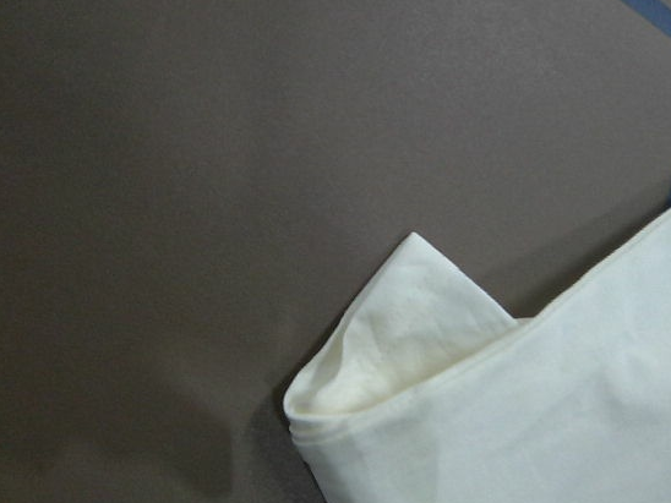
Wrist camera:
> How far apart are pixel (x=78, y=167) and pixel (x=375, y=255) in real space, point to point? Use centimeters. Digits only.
9.2
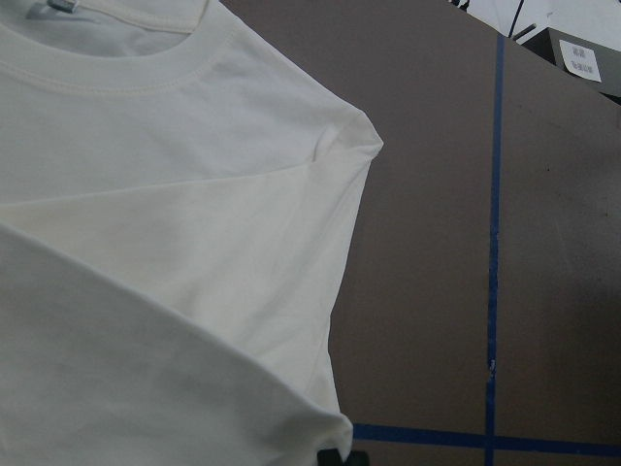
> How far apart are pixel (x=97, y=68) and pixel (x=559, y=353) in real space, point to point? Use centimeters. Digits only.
43.8
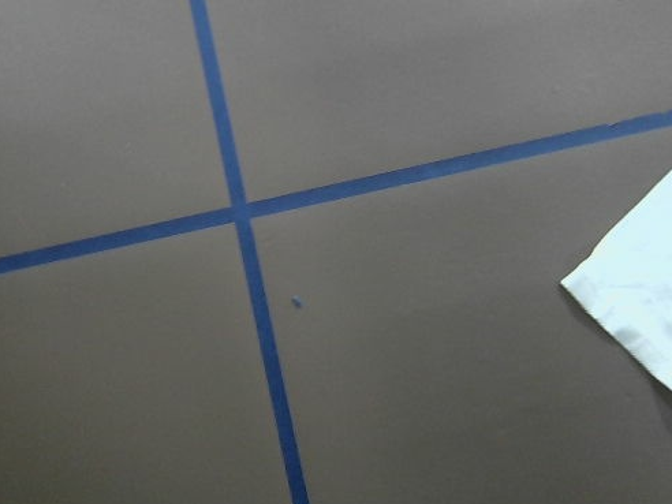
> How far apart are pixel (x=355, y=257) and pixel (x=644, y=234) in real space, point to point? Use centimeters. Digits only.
17.5
